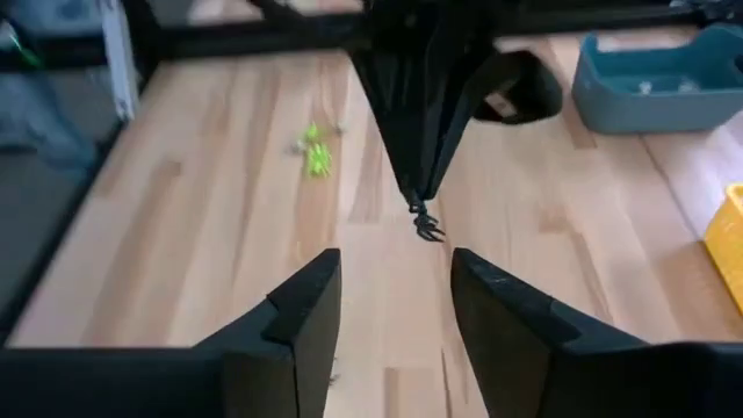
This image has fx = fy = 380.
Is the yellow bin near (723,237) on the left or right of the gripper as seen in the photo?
right
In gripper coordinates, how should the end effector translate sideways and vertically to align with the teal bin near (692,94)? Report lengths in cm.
27.8 to the right, 3.2 up
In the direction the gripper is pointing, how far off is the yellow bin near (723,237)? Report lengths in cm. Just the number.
16.6
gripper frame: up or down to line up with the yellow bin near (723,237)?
down
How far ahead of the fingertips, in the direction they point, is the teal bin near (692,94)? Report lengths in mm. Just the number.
253
